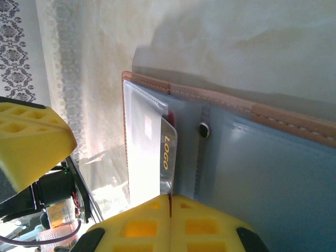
In its own frame, the gripper should go toward the red card at x=170, y=117 by 0.0 cm to the right and 3.7 cm up.
Moving straight along its axis, the tool tip reaches the level of the red card at x=170, y=117 after 1.7 cm.
